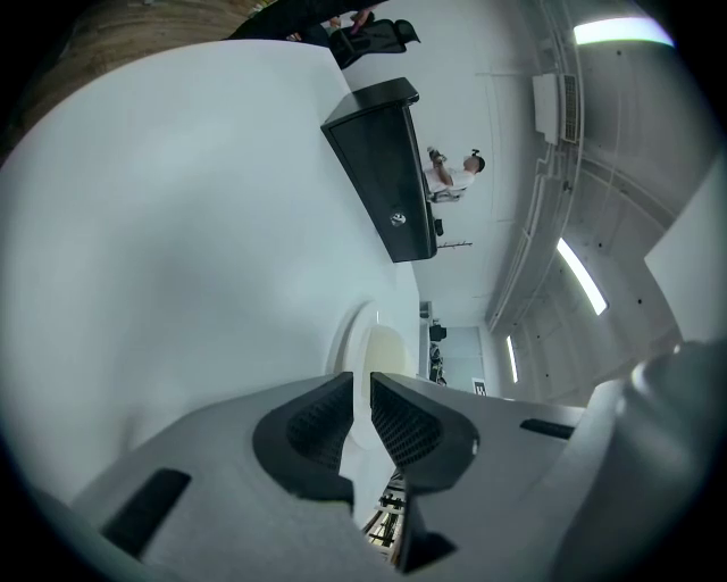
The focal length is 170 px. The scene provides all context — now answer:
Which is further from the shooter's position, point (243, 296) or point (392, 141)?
point (392, 141)

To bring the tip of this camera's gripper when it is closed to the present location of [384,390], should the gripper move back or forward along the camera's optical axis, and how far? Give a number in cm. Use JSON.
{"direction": "back", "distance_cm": 2.1}

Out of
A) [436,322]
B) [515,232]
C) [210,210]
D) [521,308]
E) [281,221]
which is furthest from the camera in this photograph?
[436,322]

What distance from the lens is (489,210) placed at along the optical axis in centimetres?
247.8

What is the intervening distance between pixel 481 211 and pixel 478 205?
0.480 feet

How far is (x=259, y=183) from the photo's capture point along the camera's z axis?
0.205ft

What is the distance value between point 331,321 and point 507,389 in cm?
585.6

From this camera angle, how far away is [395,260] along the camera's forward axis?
0.870ft

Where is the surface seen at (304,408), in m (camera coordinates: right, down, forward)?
(-0.025, 0.050, 0.062)

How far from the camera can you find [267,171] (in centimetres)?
6.5

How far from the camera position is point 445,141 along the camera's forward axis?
1.840 metres

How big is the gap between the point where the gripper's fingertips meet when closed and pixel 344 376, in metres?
0.023

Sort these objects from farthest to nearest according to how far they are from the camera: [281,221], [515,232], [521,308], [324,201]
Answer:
[521,308], [515,232], [324,201], [281,221]

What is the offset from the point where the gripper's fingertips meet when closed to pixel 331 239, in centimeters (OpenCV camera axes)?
(-3.0, -8.9, 0.5)

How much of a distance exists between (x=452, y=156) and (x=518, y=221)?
1778 mm

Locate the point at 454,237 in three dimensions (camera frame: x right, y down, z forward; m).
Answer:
(1.790, -1.048, 3.056)

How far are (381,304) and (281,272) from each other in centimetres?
14.9

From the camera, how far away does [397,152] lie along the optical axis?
0.117m

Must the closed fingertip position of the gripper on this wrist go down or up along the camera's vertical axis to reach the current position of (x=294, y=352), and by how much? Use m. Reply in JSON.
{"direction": "up", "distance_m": 0.022}

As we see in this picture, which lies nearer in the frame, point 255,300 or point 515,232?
point 255,300

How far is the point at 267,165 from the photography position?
2.56 inches

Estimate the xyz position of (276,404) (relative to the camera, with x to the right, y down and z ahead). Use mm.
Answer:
(-39, 51, 64)

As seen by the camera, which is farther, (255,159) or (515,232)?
(515,232)

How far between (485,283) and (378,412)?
481.1 centimetres

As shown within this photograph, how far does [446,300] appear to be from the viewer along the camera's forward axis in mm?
4555

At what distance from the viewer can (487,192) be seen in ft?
7.376

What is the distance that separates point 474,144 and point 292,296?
3.133m
